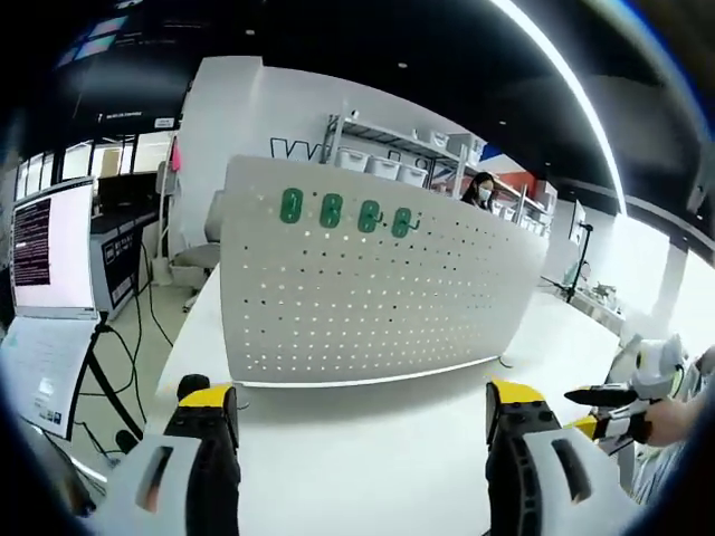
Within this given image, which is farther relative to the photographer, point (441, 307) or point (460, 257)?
point (441, 307)

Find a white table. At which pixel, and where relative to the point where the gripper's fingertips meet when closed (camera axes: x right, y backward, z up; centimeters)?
(369, 447), offset (1.8, -17.7, -21.7)

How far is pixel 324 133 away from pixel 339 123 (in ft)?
1.955

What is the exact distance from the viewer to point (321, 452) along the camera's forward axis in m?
0.277

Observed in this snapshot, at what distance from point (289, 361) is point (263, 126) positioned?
2656 mm

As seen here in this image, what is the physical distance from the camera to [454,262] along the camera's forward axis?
390 mm

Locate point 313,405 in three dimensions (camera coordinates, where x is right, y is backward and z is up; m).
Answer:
(-0.080, -0.363, -0.225)

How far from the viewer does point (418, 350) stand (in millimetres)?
449

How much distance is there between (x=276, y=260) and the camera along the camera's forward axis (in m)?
0.298

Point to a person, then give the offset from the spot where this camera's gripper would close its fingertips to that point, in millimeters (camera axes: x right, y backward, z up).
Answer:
(483,190), offset (1010, -1523, 755)

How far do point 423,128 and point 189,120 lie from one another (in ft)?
9.673

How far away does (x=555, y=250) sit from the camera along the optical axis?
12.320 ft

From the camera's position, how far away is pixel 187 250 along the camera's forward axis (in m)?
1.691

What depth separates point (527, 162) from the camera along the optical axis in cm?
317.1

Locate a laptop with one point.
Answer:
(50, 289)

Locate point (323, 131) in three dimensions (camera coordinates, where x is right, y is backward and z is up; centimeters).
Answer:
(-41.9, -235.2, 169.1)

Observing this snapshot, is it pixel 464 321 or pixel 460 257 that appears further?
pixel 464 321

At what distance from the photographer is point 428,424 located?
0.357m

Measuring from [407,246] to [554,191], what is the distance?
5493 millimetres

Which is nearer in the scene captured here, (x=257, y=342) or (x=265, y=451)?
(x=265, y=451)
